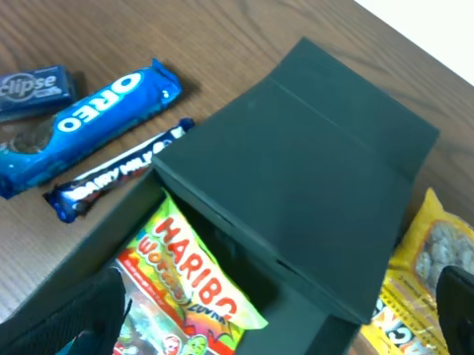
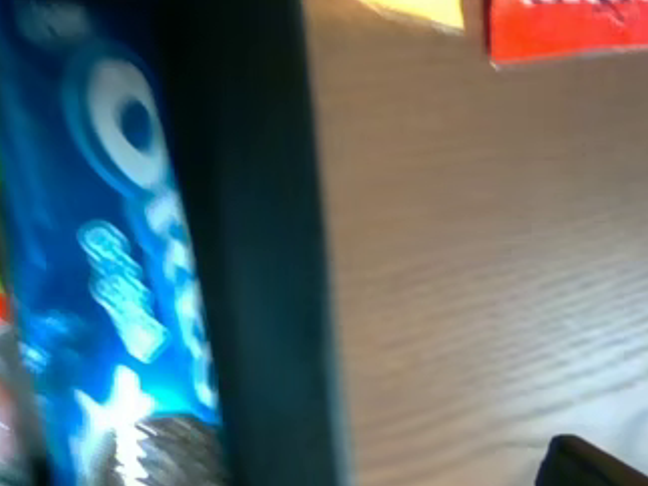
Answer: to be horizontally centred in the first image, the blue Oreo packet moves right.
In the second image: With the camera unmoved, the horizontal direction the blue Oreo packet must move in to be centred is right.
